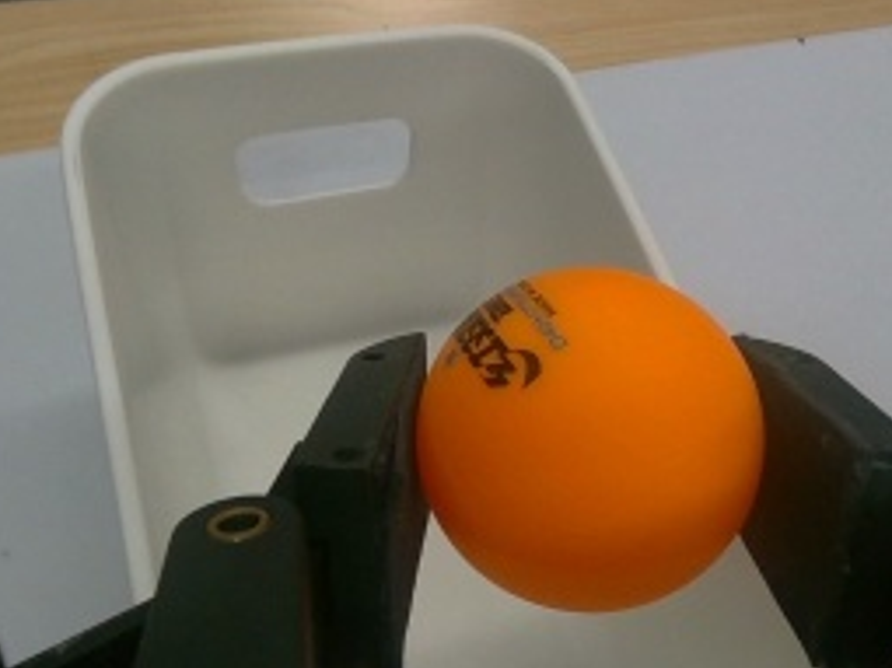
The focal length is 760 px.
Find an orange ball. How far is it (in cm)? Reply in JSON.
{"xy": [589, 414], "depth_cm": 6.6}
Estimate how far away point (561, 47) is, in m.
0.35
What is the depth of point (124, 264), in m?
0.15
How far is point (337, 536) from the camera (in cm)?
7.4
